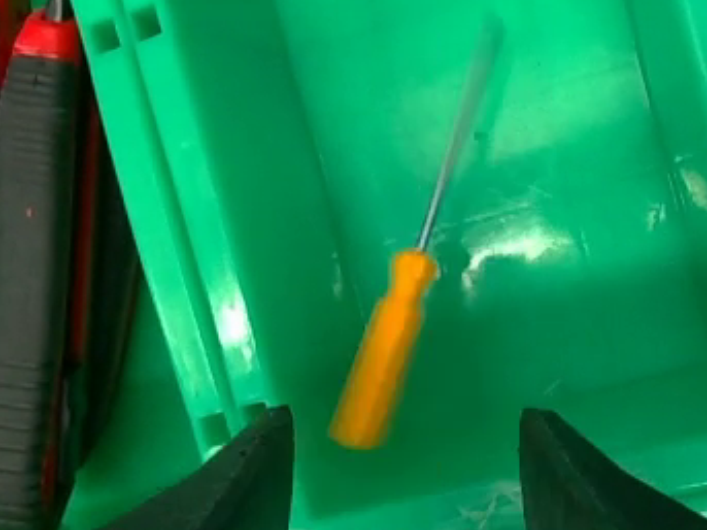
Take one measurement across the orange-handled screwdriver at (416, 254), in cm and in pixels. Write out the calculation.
Physical size ≈ 12.8 cm
Endpoints: (353, 448), (495, 19)
Size in pixels = √((495 - 353)² + (448 - 19)²) = 452 px
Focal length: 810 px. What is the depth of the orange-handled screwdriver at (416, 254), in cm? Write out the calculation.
Depth = focal length × physical size / size in pixels = 810 × 12.8 / 452 = 22.9 cm
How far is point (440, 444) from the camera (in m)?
0.227
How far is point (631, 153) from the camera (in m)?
0.229
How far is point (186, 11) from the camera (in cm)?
18.2
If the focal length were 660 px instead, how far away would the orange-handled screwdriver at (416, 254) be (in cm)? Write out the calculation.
Depth = focal length × physical size / size in pixels = 660 × 12.8 / 452 = 18.7 cm
